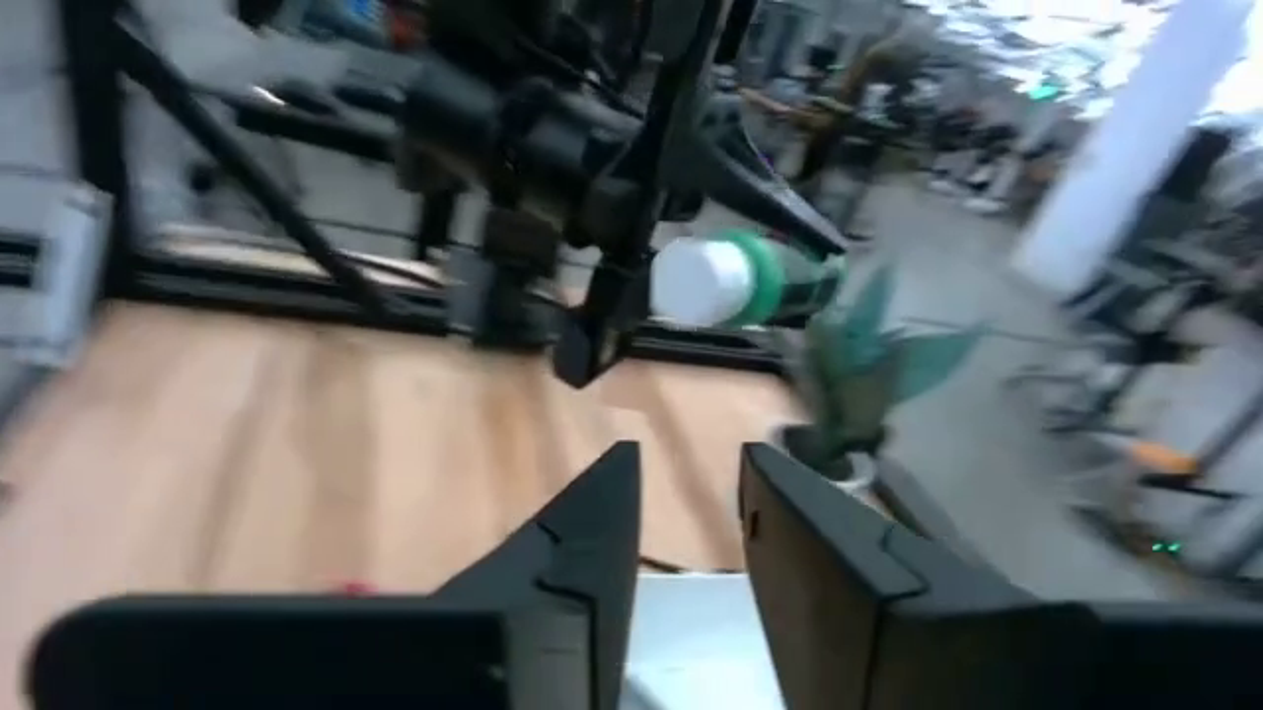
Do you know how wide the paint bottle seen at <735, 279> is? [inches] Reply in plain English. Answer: The paint bottle seen at <735, 279> measures 1.4 in across.
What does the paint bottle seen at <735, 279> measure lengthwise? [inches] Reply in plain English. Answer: Tip to tip, the paint bottle seen at <735, 279> measures about 3.1 in.
